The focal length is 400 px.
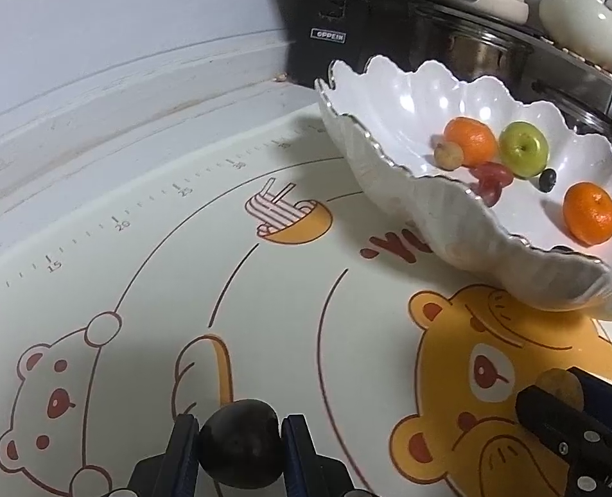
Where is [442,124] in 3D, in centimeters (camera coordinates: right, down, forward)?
(12.5, -11.5, 33.1)

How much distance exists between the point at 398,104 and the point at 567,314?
0.21 metres

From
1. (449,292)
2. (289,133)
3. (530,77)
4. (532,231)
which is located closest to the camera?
(449,292)

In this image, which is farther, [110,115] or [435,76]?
[435,76]

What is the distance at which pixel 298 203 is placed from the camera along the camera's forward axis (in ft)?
0.82

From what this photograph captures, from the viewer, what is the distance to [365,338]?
176mm

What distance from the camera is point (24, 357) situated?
0.15m

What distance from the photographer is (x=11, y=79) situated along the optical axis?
22.8 centimetres

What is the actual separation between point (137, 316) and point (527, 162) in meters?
0.32

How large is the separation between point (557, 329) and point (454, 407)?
9.7 centimetres

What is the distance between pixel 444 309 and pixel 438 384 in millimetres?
46

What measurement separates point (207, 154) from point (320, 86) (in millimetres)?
113

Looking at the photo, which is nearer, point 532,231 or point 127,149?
point 532,231

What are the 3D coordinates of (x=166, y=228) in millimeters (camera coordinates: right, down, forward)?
(-81, -14, 223)

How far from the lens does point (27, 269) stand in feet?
0.62

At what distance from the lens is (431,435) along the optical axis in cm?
14.2

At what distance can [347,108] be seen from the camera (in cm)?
26.9

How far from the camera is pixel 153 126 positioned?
1.107 feet

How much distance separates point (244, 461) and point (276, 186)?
0.20 meters

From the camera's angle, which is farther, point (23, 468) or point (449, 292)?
point (449, 292)

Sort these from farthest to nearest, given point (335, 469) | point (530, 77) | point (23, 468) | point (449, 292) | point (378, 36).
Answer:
point (530, 77) > point (378, 36) > point (449, 292) > point (23, 468) > point (335, 469)

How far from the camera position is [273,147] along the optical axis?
310 millimetres

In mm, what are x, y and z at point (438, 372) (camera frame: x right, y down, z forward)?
(62, 53, 166)
